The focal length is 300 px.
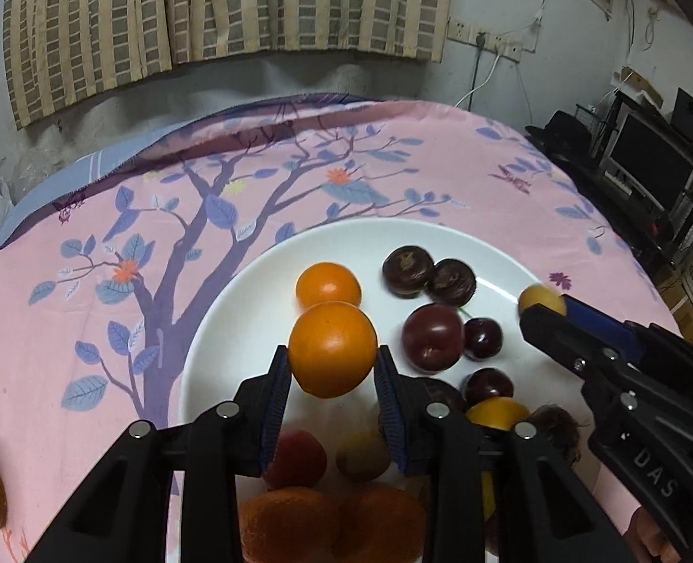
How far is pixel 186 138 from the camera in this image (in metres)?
0.297

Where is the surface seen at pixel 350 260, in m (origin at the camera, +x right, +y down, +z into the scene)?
(0.003, -0.015, 0.210)

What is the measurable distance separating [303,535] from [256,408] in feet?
0.162

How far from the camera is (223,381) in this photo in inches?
5.54

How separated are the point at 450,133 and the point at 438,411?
485 millimetres

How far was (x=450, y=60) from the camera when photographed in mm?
756

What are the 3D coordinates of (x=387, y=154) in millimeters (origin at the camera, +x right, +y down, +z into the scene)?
(55, -169, 366)

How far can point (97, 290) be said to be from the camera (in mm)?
185

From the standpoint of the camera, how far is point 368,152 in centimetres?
35.9

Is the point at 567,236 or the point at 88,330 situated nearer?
the point at 88,330

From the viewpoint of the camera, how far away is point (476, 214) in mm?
292

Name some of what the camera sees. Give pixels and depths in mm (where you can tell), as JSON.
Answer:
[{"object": "monitor", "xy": [649, 167]}, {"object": "white plate", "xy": [220, 331], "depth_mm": 149}, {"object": "small yellow fruit", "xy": [541, 300], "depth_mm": 117}, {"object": "yellowish fruit", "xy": [362, 454], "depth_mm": 124}, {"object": "red fruit", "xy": [295, 459], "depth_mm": 110}]

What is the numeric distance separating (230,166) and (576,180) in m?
1.120

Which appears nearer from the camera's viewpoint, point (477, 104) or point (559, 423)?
point (559, 423)

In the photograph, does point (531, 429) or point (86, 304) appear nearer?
point (531, 429)

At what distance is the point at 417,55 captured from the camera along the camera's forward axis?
0.642 m

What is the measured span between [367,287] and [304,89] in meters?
0.839

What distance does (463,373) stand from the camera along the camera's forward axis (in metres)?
0.173
